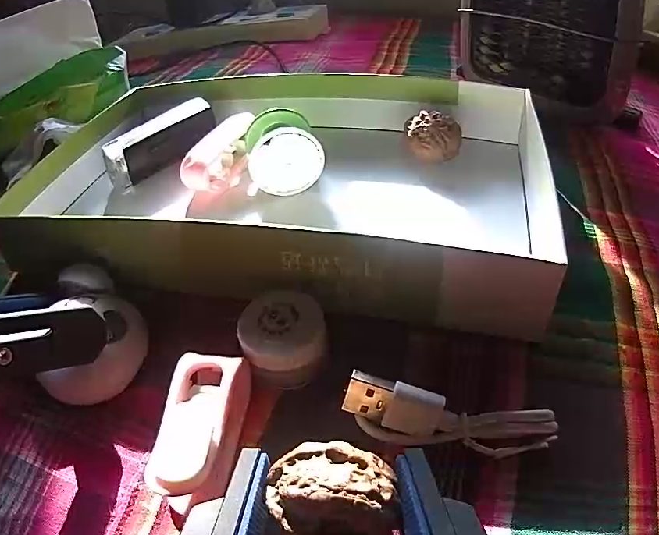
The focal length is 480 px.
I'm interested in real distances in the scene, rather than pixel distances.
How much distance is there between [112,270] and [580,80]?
0.275 meters

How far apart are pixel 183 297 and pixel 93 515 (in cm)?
8.9

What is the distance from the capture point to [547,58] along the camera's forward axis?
25.7cm

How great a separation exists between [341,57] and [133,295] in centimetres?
30.3

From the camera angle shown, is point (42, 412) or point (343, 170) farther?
point (343, 170)

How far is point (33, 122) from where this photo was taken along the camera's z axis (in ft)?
1.027

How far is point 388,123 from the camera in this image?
0.263m

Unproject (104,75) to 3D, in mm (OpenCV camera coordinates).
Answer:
(-177, -161, 336)

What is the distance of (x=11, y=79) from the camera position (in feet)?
1.041

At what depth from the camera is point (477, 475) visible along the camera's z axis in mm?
120

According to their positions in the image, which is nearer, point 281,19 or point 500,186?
point 500,186

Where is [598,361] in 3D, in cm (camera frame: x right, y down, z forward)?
(9.2, 2.9, 14.3)

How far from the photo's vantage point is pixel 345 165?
0.790 feet

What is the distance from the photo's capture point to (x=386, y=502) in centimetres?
9.7

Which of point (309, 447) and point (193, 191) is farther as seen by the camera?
point (193, 191)

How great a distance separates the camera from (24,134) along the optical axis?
0.310m

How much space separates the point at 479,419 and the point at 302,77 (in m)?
0.210

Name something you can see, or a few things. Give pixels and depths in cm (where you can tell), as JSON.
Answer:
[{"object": "pink clip", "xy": [202, 424], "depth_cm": 11.5}, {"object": "USB cable", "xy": [409, 412]}, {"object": "cream round cap", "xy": [282, 334], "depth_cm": 14.0}, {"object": "brown walnut", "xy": [331, 498], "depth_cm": 9.4}]
